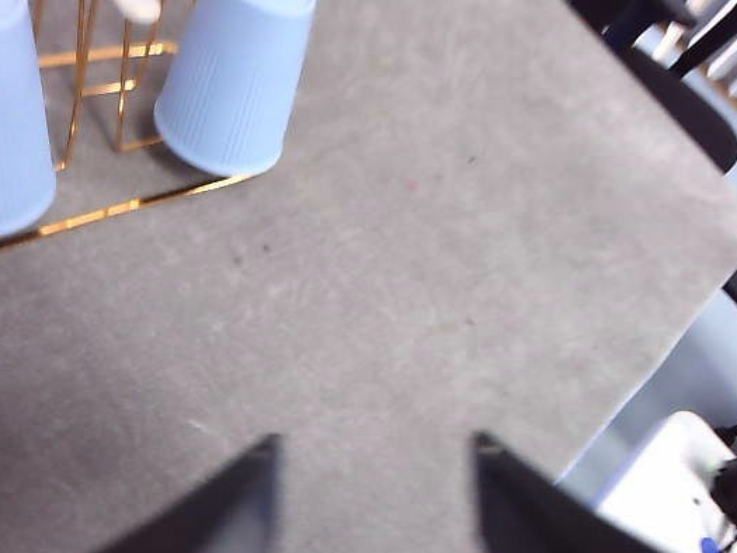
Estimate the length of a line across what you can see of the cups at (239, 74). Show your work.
Actual size ≈ 7.5 cm
Endpoints: (173, 58), (295, 89)
Size in the image = sqrt((295 - 173)^2 + (89 - 58)^2) = 126 px
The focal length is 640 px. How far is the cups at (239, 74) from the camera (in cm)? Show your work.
Distance = focal length * actual size / size in the image = 640 * 7.5 / 126 = 38.1 cm
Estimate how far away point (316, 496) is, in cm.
37.2
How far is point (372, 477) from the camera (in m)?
0.394
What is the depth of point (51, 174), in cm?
33.9
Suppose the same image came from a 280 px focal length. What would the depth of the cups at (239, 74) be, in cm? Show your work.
Distance = focal length * actual size / size in the image = 280 * 7.5 / 126 = 16.7 cm
